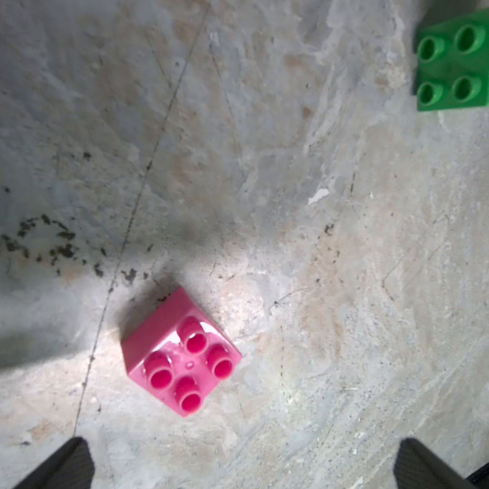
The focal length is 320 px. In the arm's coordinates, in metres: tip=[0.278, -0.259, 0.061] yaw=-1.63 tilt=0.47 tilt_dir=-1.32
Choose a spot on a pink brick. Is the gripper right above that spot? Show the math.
Pink brick: at (180, 354)
Going straight down, the gripper lands at: (206, 381)
Gap right in the image ≈ -0.010 m
Gap up in the image ≈ 0.012 m
Image right, in the arm's axes = (cos(yaw), sin(yaw)) = (cos(-1.63), sin(-1.63)) = (-0.059, -0.998)
Image up, in the arm's axes = (-sin(yaw), cos(yaw)) = (0.998, -0.059)
Move = gap right · image right + gap up · image up = -0.010 · (-0.059, -0.998) + 0.012 · (0.998, -0.059) = (0.013, 0.009) m
New position = tip + move = (0.278, -0.259) + (0.013, 0.009) = (0.291, -0.250) m
Length of the move = √(0.013² + 0.009²) = 0.016 m
Lined up (within 0.02 m)? 0.016 < 0.02, so yes
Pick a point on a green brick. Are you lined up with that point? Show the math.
Green brick: at (483, 54)
Going straight down, the gripper lands at: (206, 381)
Gap right in the image ≈ 0.114 m
Gap up in the image ≈ 0.110 m
Image right, in the arm's axes = (cos(yaw), sin(yaw)) = (cos(-1.63), sin(-1.63)) = (-0.059, -0.998)
Image up, in the arm's axes = (-sin(yaw), cos(yaw)) = (0.998, -0.059)
Move = gap right · image right + gap up · image up = 0.114 · (-0.059, -0.998) + 0.110 · (0.998, -0.059) = (0.103, -0.120) m
New position = tip + move = (0.278, -0.259) + (0.103, -0.120) = (0.381, -0.379) m
Length of the move = √(0.103² + (-0.120)²) = 0.158 m
Lined up (within 0.02 m)? 0.158 ≥ 0.02, so no
